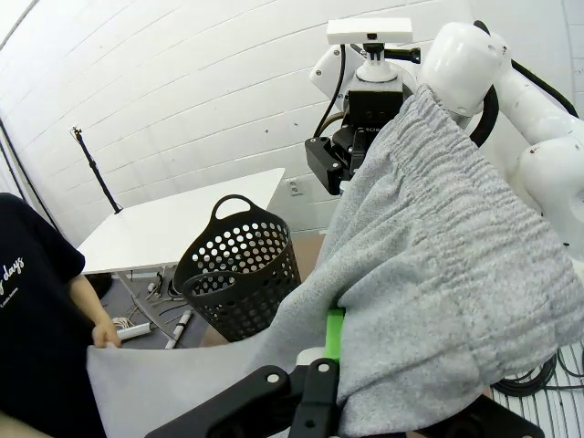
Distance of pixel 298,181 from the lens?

1.853 m, roughly.

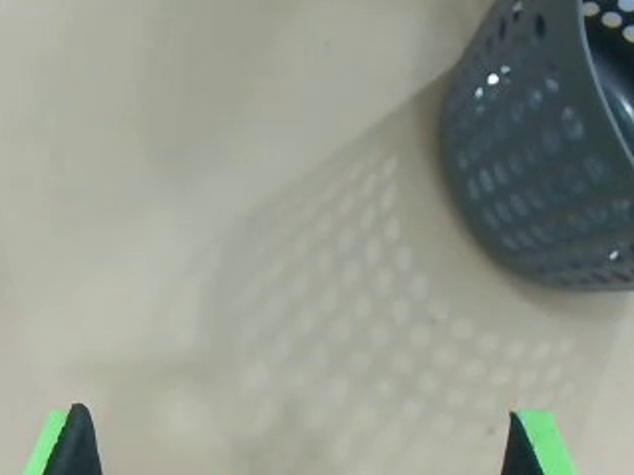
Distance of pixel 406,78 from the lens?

0.473 m, roughly.

